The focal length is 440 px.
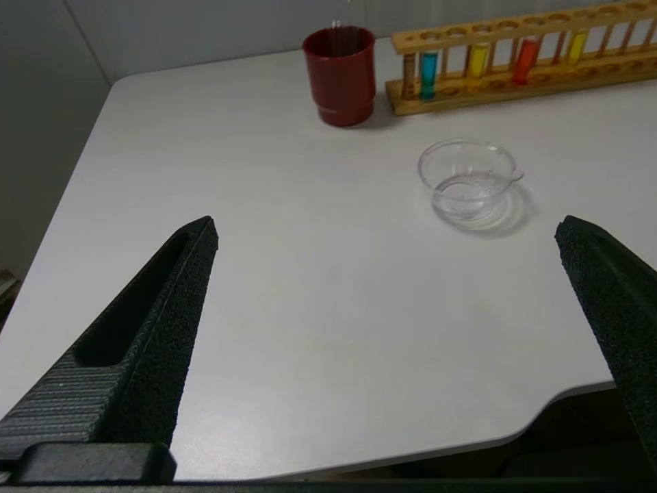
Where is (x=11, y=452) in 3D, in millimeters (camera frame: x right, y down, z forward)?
(-45, 29, 66)

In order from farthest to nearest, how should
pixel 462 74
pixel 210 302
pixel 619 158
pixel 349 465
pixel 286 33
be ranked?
pixel 286 33 → pixel 462 74 → pixel 619 158 → pixel 210 302 → pixel 349 465

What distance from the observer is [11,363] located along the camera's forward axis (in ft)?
1.220

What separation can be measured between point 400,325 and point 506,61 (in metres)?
0.419

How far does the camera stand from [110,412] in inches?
2.78

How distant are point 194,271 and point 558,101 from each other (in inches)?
20.93

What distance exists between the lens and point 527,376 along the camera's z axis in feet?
0.998

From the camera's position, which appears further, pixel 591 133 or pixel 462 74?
pixel 462 74

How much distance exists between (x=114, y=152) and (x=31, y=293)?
0.203 meters

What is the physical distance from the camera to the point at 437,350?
1.071ft

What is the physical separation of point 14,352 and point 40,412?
0.381m

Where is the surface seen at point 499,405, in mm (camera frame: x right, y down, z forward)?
(116, 108, 294)

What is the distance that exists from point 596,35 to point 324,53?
386mm

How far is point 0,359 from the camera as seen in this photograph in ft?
1.234

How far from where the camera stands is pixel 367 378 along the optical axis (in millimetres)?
321

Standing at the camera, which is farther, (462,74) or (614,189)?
(462,74)

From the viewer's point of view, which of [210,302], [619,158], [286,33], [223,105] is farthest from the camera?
[286,33]

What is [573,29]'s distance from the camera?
0.460 metres

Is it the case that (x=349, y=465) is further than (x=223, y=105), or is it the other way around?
(x=223, y=105)

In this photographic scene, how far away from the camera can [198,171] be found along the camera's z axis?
50.4cm

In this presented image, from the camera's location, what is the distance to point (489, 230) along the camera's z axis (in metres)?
0.395

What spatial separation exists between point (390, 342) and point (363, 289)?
0.055m

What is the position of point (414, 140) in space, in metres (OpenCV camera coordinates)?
(0.097, -0.119, 0.490)
